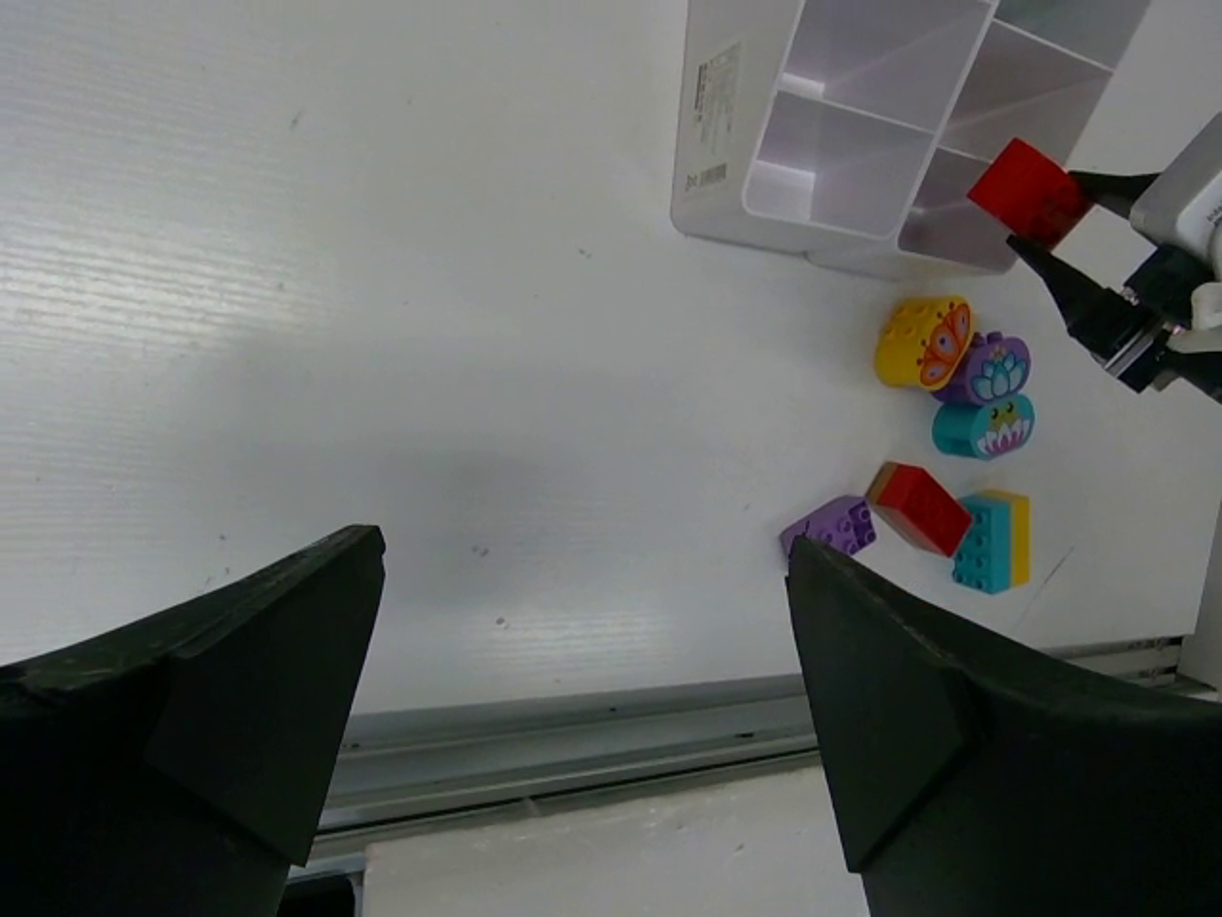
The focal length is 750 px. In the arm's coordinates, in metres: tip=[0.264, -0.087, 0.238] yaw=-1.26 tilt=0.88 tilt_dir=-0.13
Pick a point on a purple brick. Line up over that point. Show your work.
Purple brick: at (842, 524)
Going straight down, the gripper lands at: (379, 450)
Error right in the image ≈ 0.272 m
Error up in the image ≈ -0.053 m
Image right, in the arm's axes = (cos(yaw), sin(yaw)) = (cos(-1.26), sin(-1.26)) = (0.306, -0.952)
Image up, in the arm's axes = (-sin(yaw), cos(yaw)) = (0.952, 0.306)
Move = error right × image right + error up × image up = 0.272 × (0.306, -0.952) + (-0.053) × (0.952, 0.306) = (0.033, -0.275) m
New position = tip + move = (0.264, -0.087) + (0.033, -0.275) = (0.297, -0.362) m
Distance to move = √(0.033² + (-0.275)²) = 0.277 m
Lined up before the move (within 0.02 m)? 0.277 ≥ 0.02, so no
